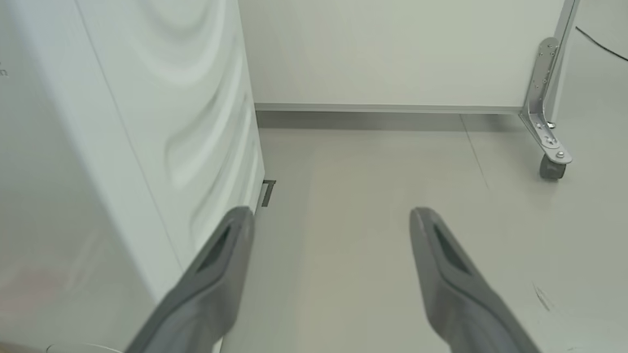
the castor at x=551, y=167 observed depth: 80.4 centimetres
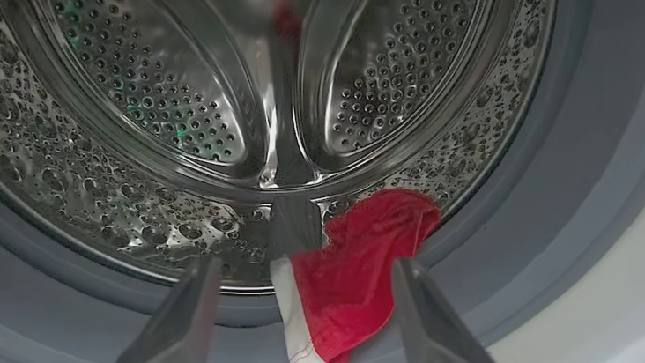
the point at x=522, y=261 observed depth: 18.4 centimetres
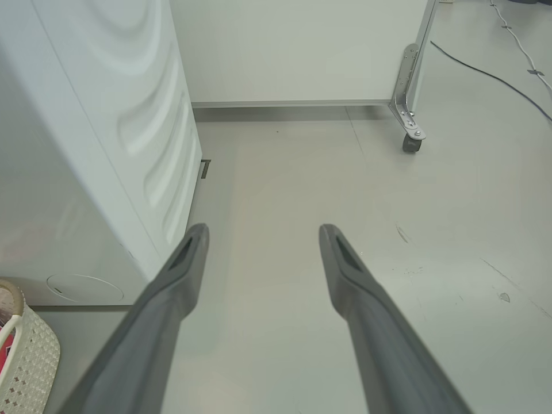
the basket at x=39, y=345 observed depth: 35.7 centimetres
